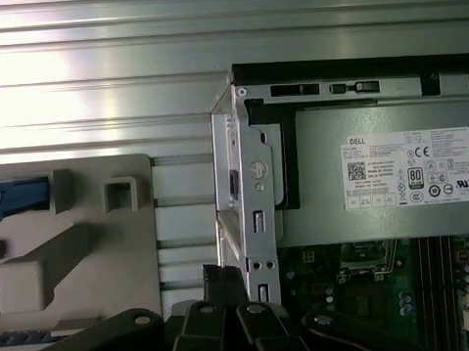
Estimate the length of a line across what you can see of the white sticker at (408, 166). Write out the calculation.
Physical size ~ 4.2 cm
Opposite edges: (406, 132), (411, 205)
Apparent size = sqrt((411 - 406)**2 + (205 - 132)**2) = 73 px
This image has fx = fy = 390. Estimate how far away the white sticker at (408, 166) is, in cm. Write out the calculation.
Depth = focal length * physical size / apparent size = 390 * 4.2 / 73 = 22.4 cm
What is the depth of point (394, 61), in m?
0.21
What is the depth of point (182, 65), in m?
0.38
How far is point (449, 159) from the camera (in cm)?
22.0
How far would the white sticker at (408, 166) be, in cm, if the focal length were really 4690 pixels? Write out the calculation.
Depth = focal length * physical size / apparent size = 4690 * 4.2 / 73 = 269.8 cm
